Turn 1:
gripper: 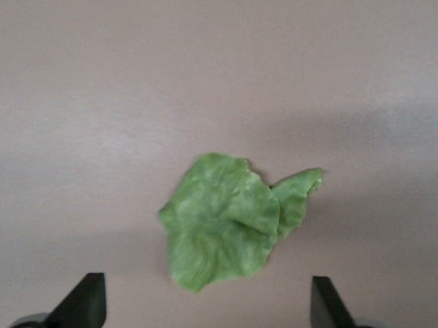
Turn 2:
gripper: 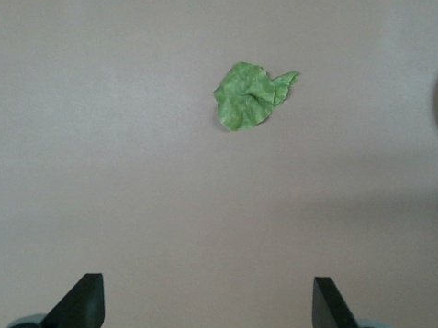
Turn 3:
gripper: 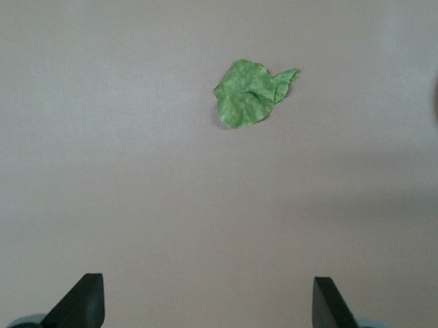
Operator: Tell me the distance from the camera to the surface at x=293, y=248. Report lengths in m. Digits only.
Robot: 0.598
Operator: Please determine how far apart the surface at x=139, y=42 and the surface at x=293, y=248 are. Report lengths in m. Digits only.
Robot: 0.431
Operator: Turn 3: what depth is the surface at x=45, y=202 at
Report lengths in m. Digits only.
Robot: 0.631
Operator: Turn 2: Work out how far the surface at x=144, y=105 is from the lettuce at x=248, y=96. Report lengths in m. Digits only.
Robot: 0.177
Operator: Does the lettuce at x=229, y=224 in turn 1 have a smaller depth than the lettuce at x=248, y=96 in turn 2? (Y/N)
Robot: Y
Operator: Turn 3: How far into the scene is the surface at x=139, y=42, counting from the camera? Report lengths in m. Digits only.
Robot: 0.590
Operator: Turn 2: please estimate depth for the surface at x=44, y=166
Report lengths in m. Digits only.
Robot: 0.628
